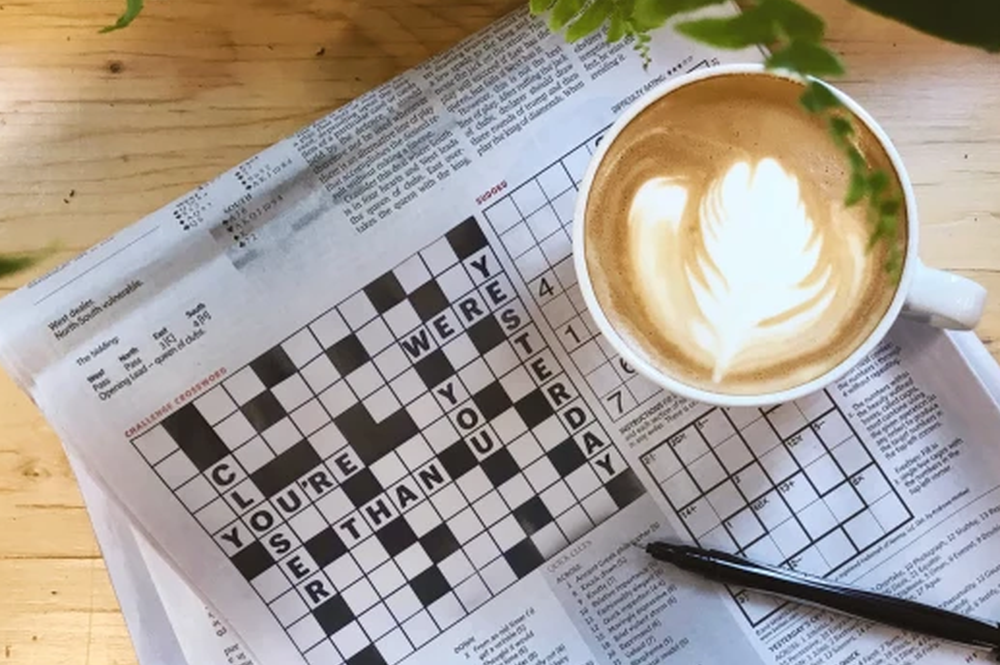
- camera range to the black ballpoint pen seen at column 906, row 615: 42cm
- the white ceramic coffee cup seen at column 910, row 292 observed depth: 39cm
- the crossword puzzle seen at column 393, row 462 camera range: 43cm
